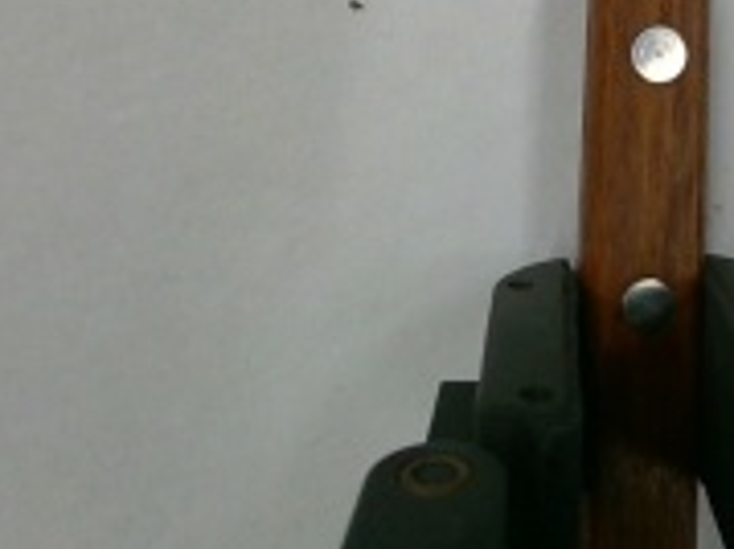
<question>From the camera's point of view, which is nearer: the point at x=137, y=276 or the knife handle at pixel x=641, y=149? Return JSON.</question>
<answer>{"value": "knife handle at pixel x=641, y=149"}</answer>
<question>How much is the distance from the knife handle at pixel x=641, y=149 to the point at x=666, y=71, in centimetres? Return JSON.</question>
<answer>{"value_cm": 0.8}</answer>
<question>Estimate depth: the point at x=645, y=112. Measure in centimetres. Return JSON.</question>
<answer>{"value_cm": 8.5}</answer>
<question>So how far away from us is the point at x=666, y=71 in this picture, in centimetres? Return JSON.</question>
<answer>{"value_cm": 8.4}</answer>
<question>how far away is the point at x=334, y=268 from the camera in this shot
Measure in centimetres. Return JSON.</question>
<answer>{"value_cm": 11.5}</answer>
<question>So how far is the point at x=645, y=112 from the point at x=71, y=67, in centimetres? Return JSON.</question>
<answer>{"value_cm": 7.2}</answer>
